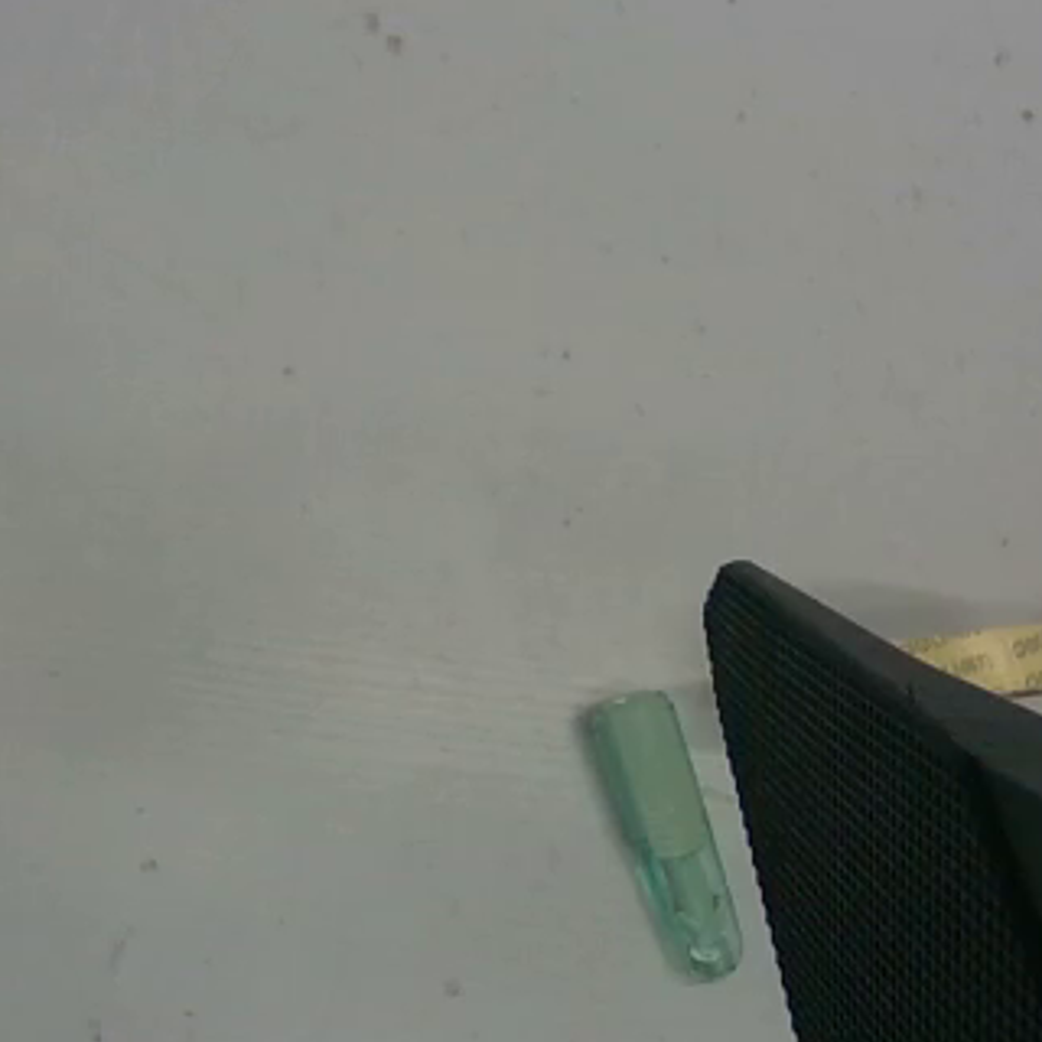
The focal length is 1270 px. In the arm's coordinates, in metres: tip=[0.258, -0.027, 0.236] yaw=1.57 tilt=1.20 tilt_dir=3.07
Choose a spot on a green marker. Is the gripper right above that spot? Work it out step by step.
Green marker: pixel (665, 831)
Where the gripper would land: (183, 802)
Error right in the image ≈ 0.141 m
Error up in the image ≈ -0.008 m
Image right, in the arm's axes = (cos(yaw), sin(yaw)) = (cos(1.57), sin(1.57)) = (0.001, 1.000)
Image up, in the arm's axes = (-sin(yaw), cos(yaw)) = (-1.000, 0.001)
Move = error right × image right + error up × image up = 0.141 × (0.001, 1.000) + (-0.008) × (-1.000, 0.001) = (0.008, 0.141) m
Target = tip + move = (0.258, -0.027) + (0.008, 0.141) = (0.266, 0.114) m
Distance to move = √(0.008² + 0.141²) = 0.141 m
Lined up (within 0.02 m)? 0.141 ≥ 0.02, so no
